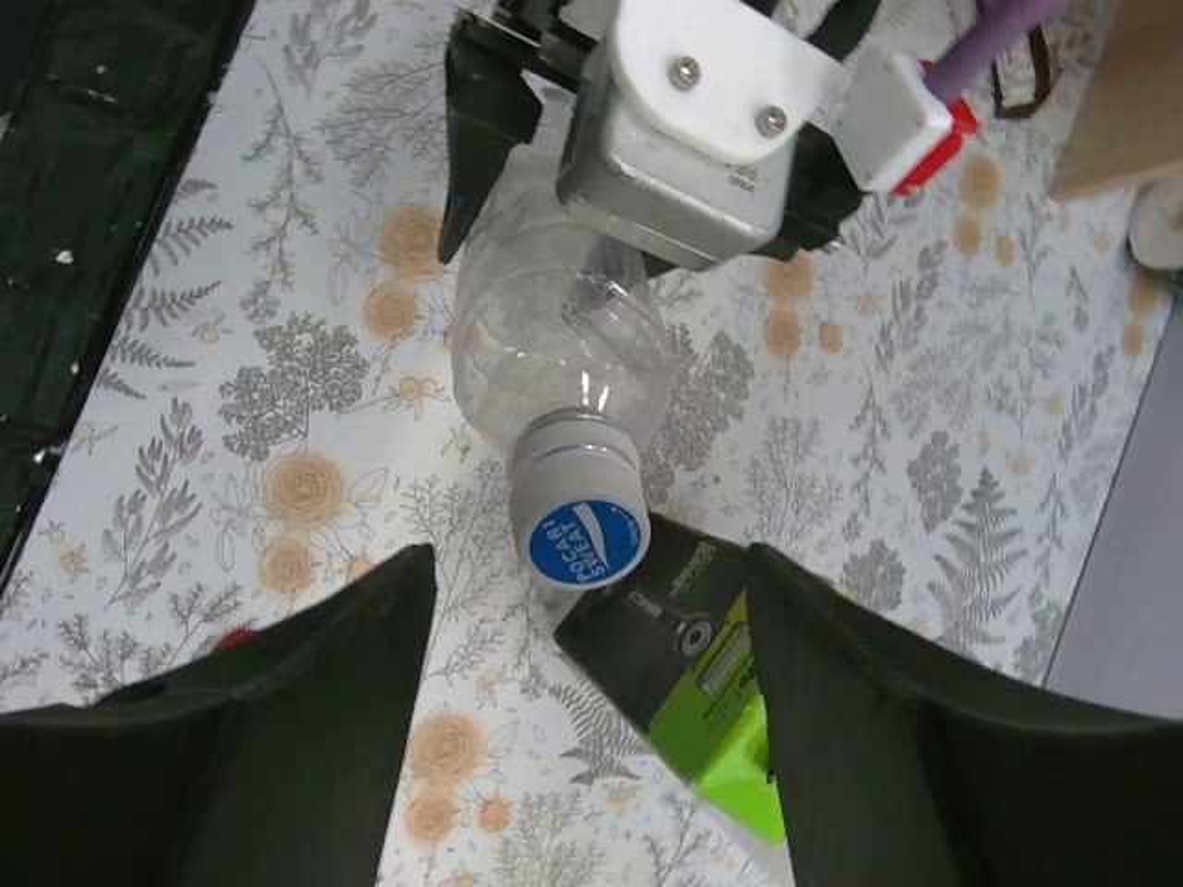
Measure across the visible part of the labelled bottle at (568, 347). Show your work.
Actual span ≈ 5.9 cm
Edge pixels: (455, 387), (659, 317)
Apparent span = √((659 - 455)² + (387 - 317)²) = 216 px
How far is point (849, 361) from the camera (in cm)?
50.1
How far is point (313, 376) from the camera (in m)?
0.381
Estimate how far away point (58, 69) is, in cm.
33.2
